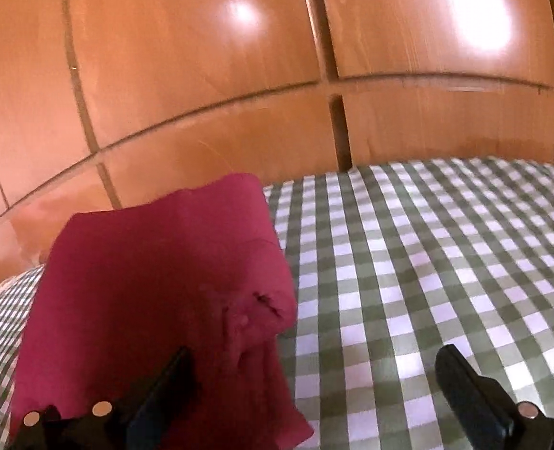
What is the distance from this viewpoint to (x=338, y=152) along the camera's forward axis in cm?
40.8

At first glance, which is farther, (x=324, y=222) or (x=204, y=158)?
(x=204, y=158)

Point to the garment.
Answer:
(156, 310)

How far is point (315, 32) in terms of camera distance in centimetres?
33.0

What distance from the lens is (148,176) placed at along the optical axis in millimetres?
461

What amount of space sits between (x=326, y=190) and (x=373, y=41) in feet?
0.719

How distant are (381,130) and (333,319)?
30.6 cm

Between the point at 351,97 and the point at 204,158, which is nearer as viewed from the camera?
the point at 351,97

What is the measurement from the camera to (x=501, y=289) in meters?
0.151

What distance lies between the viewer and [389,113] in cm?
36.9

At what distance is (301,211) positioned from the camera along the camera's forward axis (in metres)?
0.318

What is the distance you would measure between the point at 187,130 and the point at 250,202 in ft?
0.891

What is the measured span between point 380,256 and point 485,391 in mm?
159

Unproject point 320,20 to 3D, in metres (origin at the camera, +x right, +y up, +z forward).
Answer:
(0.047, 0.275, 0.320)

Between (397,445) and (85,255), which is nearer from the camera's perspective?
(397,445)

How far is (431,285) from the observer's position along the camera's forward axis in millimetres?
174

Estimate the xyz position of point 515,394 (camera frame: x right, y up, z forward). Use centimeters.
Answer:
(11.0, -7.6, 8.6)

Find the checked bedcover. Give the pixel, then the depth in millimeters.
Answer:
(481,305), 145 millimeters

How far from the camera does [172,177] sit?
1.505ft
